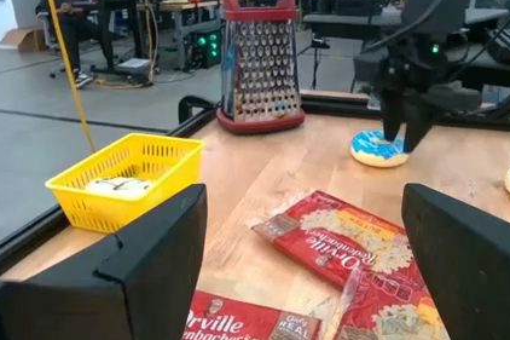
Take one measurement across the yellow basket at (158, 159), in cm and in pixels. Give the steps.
Real size ≈ 16.4 cm
Opposite edges: (66, 214), (193, 140)
Apparent size = √((193 - 66)² + (214 - 140)²) = 147 px
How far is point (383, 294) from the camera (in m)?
0.298
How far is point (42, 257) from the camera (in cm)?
36.8
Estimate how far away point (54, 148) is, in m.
2.666
